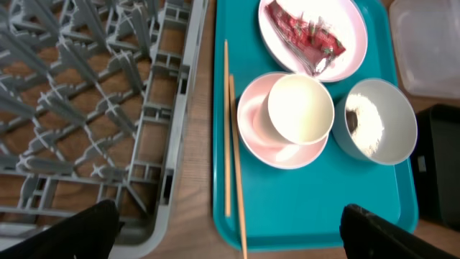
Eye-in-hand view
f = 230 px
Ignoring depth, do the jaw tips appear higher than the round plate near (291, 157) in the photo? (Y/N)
N
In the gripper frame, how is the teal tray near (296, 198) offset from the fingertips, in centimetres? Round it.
right by 9, down by 15 and forward by 17
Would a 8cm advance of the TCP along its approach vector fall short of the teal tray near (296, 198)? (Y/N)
Y
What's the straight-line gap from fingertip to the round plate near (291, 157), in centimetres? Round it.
21
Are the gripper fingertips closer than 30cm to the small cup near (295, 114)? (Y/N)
Y
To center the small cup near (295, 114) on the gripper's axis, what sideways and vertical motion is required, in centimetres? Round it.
right by 7 and down by 2
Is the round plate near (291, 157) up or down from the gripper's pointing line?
down
